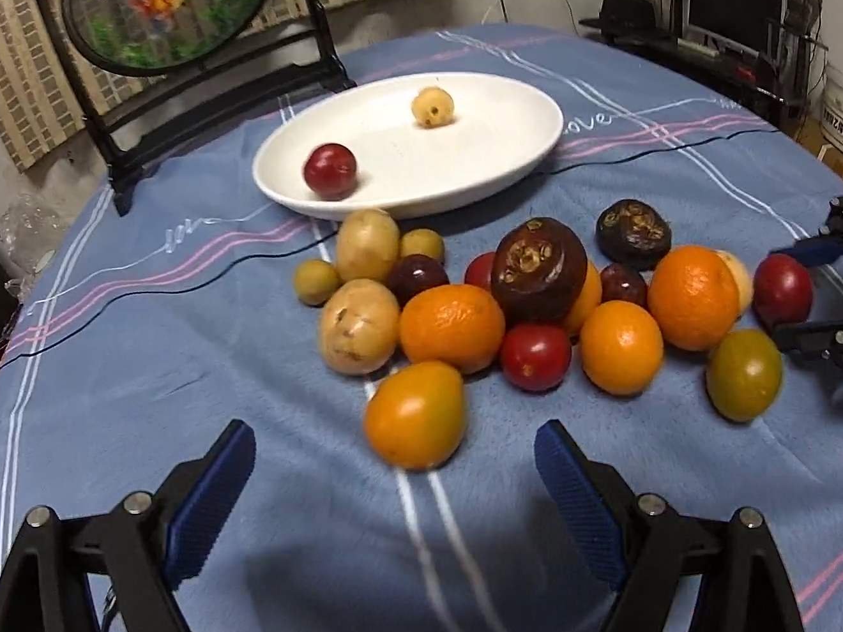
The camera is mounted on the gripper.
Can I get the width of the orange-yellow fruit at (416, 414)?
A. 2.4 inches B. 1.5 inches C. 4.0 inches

B

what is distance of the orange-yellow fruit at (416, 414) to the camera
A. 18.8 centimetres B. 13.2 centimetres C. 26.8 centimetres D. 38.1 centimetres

B

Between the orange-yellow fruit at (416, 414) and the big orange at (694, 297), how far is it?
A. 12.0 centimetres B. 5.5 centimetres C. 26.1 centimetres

A

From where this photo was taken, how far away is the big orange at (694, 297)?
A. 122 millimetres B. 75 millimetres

A

